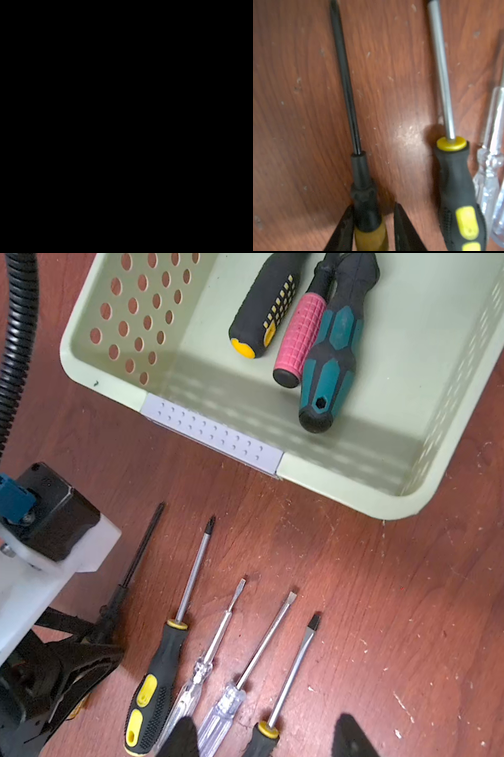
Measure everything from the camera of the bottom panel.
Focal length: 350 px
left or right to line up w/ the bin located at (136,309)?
left
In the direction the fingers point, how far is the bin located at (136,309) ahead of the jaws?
approximately 208 mm
